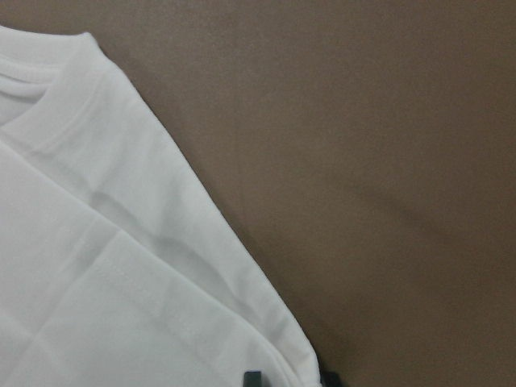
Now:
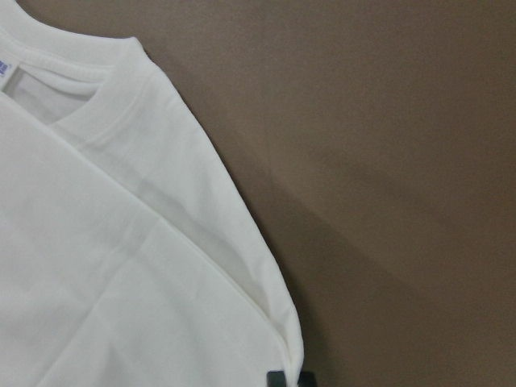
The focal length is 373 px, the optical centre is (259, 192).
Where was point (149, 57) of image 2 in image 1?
[105, 55]
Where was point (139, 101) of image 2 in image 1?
[94, 102]
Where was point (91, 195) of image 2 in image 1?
[37, 207]
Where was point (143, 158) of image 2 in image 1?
[98, 164]
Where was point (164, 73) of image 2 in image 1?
[123, 73]
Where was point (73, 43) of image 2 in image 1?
[21, 41]
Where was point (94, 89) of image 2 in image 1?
[43, 91]
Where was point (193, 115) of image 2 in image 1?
[154, 117]
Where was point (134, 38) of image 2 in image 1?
[88, 33]
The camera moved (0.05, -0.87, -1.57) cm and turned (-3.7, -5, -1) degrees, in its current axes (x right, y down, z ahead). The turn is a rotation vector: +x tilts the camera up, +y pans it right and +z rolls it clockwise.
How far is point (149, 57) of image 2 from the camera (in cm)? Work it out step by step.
Same point in image 1: (105, 55)
Lens distortion: small
Without the rotation = (105, 55) rotated by (3.7, 5, 1) degrees = (141, 29)
Shift in y = 29 − 57 = -28 px
Pixels from centre = 29 − 192 = -163 px
Depth = (focal length × move down − pixels from centre × move ahead) / shift = (373 × (-0.87) − (-163) × (-1.57)) / (-28) = (-324.51 − 255.91) / (-28) = -580.42 / (-28) = 20.7 cm
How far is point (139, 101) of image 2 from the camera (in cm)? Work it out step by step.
Same point in image 1: (94, 102)
Lens distortion: small
Without the rotation = (94, 102) rotated by (3.7, 5, 1) degrees = (131, 77)
Shift in y = 77 − 101 = -24 px
Pixels from centre = 77 − 192 = -115 px
Depth = (focal length × move down − pixels from centre × move ahead) / shift = (373 × (-0.87) − (-115) × (-1.57)) / (-24) = (-324.51 − 180.55) / (-24) = -505.06 / (-24) = 21.0 cm
